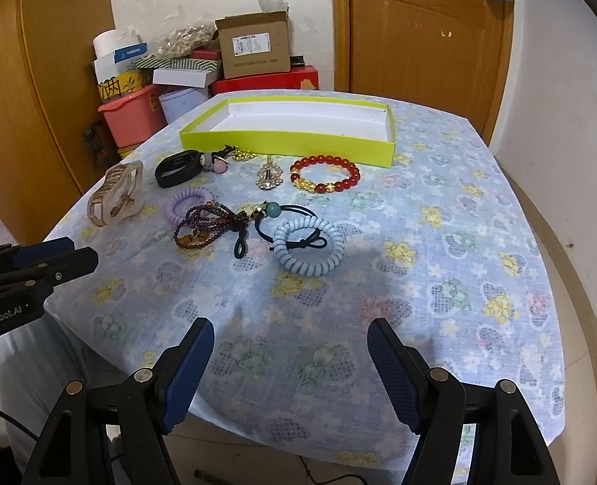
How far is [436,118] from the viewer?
41.0 cm

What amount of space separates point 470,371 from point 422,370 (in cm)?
9.5

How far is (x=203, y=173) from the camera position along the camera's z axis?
11.35 inches

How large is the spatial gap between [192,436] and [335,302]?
59.3cm

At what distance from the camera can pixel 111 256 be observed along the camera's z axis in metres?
0.20

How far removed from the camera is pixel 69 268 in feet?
0.39

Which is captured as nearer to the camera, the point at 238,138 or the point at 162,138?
the point at 238,138

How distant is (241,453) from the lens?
44.7 cm

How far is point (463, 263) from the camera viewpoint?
0.603 ft

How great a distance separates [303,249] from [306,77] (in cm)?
87.5

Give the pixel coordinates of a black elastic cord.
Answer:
(260, 229)

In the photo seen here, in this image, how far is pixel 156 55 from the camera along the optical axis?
0.61 meters

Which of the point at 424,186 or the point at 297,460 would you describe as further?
the point at 297,460

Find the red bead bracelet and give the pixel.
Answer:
[324, 174]

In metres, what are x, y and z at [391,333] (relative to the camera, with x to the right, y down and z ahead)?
(0.037, 0.035, 0.094)

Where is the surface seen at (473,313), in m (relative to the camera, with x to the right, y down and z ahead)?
(0.128, 0.049, 0.152)

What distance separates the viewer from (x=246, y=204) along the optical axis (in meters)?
0.24

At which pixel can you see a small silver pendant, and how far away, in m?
(267, 177), 0.260 m

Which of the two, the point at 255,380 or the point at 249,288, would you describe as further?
the point at 249,288

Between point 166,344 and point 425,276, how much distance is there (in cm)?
18.9

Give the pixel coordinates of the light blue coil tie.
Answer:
(306,247)
